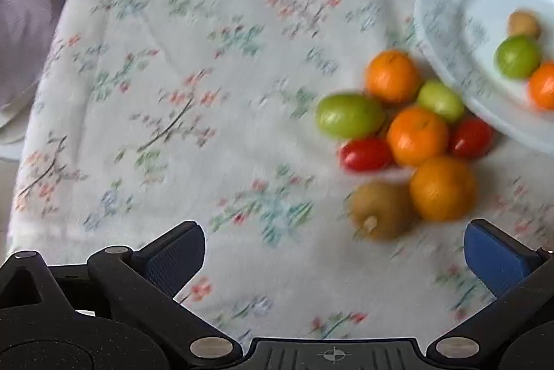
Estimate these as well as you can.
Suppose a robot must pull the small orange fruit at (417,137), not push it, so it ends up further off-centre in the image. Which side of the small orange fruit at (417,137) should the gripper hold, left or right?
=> right
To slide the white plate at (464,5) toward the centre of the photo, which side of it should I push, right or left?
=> right
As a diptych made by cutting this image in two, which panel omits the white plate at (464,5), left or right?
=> left
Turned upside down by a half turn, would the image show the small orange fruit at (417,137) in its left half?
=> yes
